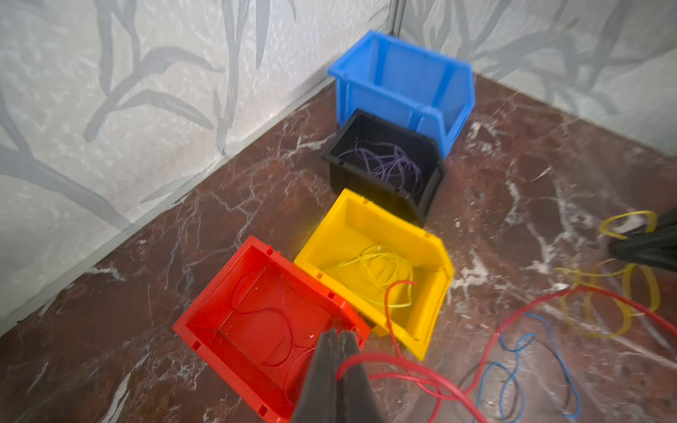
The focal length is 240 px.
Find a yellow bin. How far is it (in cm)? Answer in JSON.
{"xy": [365, 250], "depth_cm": 36.9}
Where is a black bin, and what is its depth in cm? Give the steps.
Pixel: (367, 133)
Edges: (329, 144), (437, 186)
Span in pixels = √((437 − 329)² + (186 − 144)²) = 116 px
True span ≈ 18.8 cm
Distance = focal length × true span / span in pixels = 240 × 18.8 / 116 = 38.9 cm
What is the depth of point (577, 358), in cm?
30.4
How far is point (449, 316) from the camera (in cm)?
32.7
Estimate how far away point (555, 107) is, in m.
0.54
